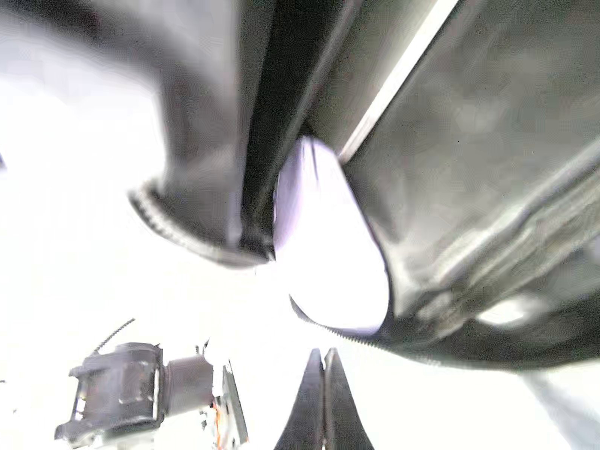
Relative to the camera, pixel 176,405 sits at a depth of 30.3 cm.
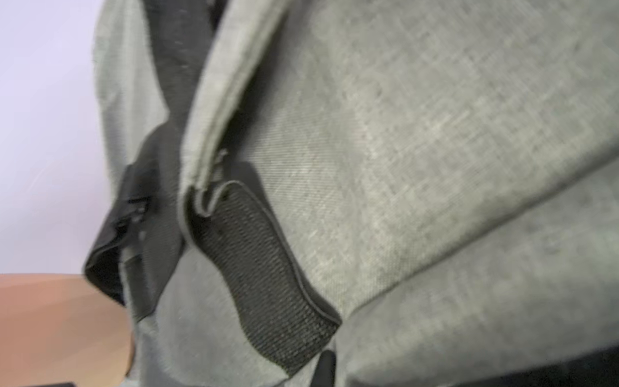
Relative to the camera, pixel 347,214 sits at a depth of 8.5 cm.
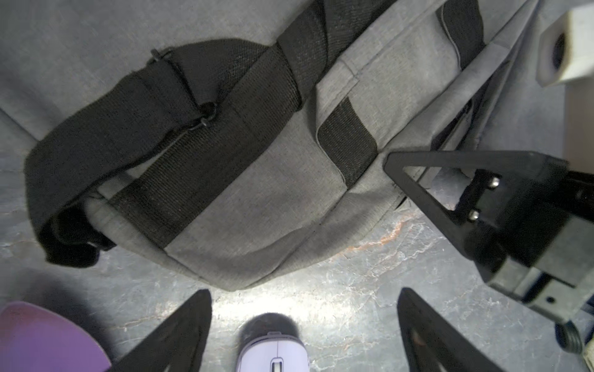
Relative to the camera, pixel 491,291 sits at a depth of 25.9 cm.
